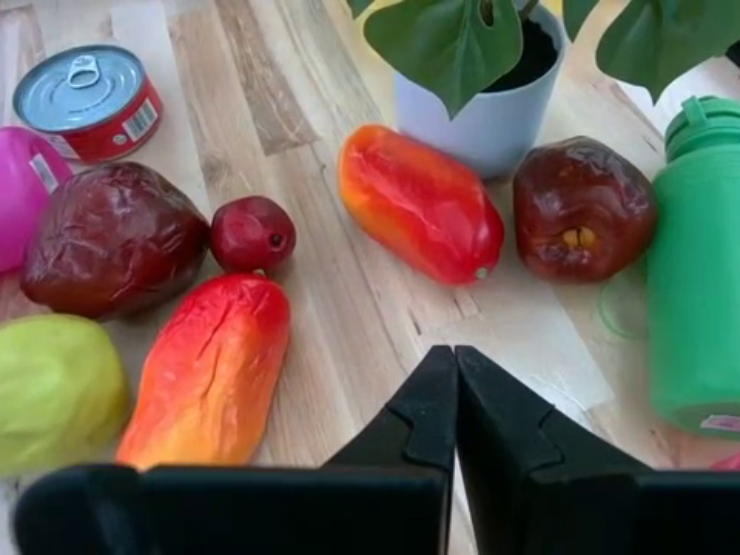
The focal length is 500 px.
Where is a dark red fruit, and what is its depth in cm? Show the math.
Location: (253, 230)
Edges: (211, 234), (295, 234)
Apparent size = 295 − 211 = 84 px
Actual size ≈ 4.3 cm
Distance from the camera = focal length × actual size ÷ apparent size = 500 × 4.3 ÷ 84 = 25.6 cm
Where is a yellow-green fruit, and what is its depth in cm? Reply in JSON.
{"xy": [26, 384], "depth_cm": 20.1}
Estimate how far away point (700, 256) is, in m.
0.236
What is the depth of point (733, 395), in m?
0.205
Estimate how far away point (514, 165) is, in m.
0.310
